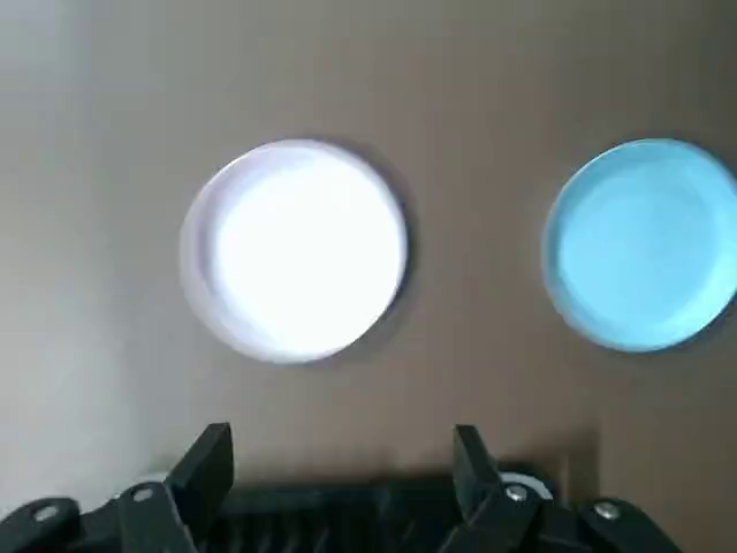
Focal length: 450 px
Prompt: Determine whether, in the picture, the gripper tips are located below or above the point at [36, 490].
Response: The gripper tips appear above the point at [36, 490] in the picture.

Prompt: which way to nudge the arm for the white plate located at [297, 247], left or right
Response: Left, that's it.

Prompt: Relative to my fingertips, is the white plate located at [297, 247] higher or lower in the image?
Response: The white plate located at [297, 247] is higher in the image.

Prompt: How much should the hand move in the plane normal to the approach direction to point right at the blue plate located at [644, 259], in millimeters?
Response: In the gripper's own frame, pointing the fingers straight at the blue plate located at [644, 259] calls for a shift of 264 mm right and 42 mm up.

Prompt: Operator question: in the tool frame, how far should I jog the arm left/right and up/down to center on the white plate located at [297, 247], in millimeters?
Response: Move the gripper 58 mm left and 54 mm up.

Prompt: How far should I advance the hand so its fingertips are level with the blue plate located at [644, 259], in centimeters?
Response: 26.5 cm forward.

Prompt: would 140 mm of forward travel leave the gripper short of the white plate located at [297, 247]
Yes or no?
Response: Yes.

